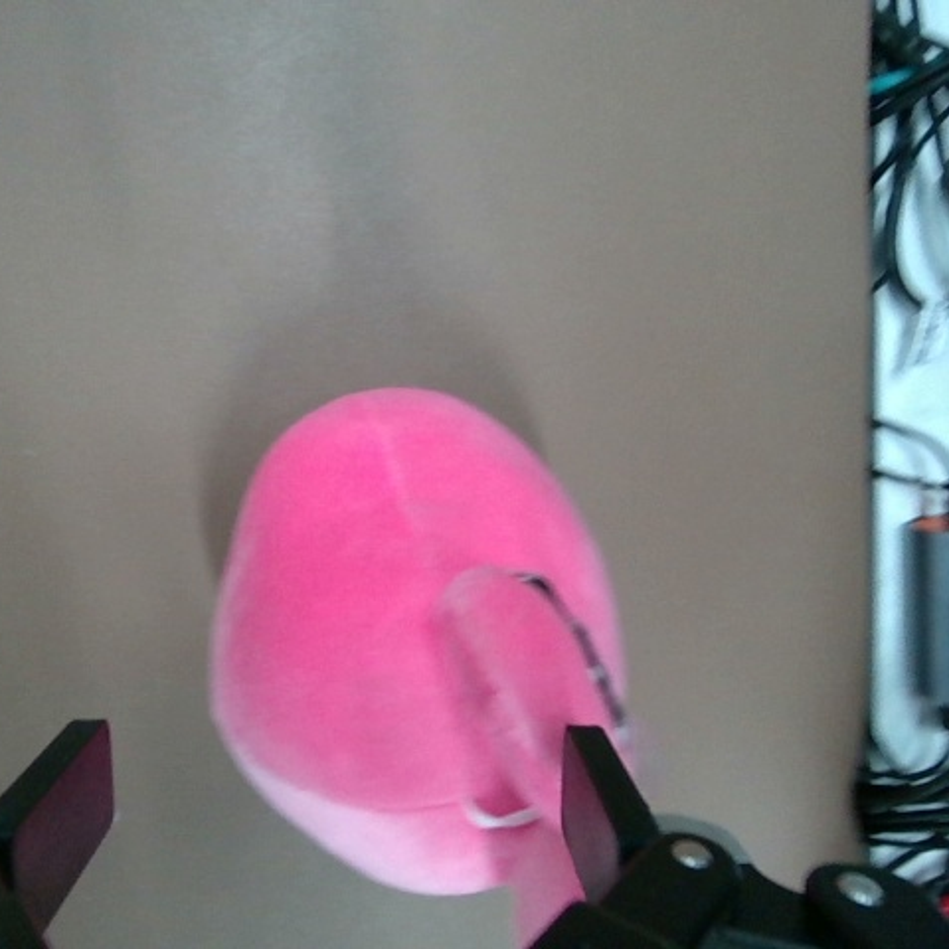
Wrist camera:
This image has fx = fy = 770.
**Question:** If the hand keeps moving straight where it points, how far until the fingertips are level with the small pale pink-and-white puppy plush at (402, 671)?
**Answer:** Approx. 3.7 centimetres

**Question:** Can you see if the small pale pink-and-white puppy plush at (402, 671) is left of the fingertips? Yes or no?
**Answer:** No

